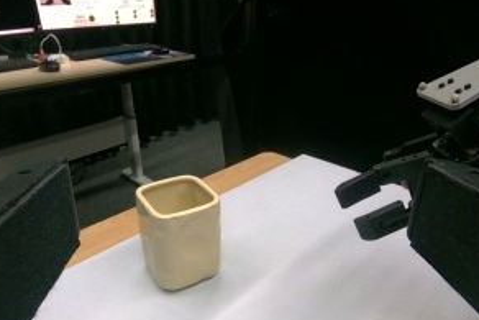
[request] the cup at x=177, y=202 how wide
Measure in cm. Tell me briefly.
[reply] The real width of the cup at x=177, y=202 is roughly 8.8 cm.
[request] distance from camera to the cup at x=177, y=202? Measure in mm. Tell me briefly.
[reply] In camera coordinates, the cup at x=177, y=202 has a depth of 451 mm.
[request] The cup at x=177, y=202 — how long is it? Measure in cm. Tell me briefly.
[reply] In the real world, the longest dimension of the cup at x=177, y=202 is about 12.7 cm.
